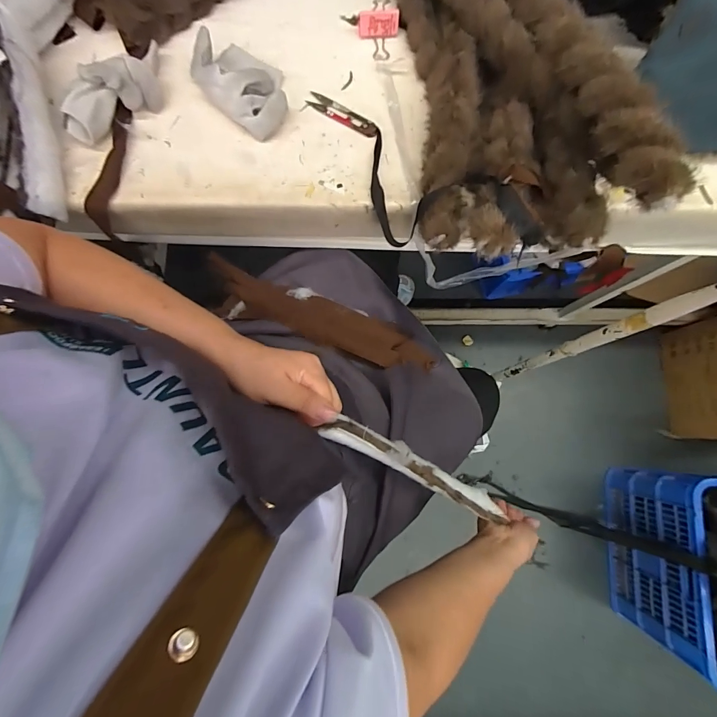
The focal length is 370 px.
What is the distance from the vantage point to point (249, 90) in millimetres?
455

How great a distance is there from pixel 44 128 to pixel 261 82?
0.263 meters

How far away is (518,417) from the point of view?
1.209 metres

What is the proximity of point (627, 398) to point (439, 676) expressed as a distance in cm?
116.5

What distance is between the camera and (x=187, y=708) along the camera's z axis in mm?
124

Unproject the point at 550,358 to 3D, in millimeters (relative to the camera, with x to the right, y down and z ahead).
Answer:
(268, 0, 515)

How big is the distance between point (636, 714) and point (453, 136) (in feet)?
5.510

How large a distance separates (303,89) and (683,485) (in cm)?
115.1

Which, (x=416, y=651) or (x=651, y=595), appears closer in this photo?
(x=416, y=651)

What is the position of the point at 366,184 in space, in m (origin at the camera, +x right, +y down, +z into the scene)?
(0.009, -0.212, 0.451)

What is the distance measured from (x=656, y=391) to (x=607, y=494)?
0.351m

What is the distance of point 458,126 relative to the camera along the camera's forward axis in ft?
1.361

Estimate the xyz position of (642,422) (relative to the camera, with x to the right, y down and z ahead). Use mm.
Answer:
(876, 199, 1143)

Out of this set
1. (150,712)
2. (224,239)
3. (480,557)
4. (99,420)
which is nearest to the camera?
(150,712)

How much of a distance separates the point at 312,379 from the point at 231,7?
566mm

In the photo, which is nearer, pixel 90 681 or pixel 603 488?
pixel 90 681

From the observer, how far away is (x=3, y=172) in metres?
0.419

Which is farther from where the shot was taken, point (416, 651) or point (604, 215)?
point (604, 215)

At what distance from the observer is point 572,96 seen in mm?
367

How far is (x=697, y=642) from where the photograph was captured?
0.803 meters

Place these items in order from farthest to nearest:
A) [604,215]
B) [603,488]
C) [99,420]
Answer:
1. [603,488]
2. [604,215]
3. [99,420]

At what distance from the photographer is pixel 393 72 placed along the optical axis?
19.21 inches

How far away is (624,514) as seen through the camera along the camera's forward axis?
3.526 ft
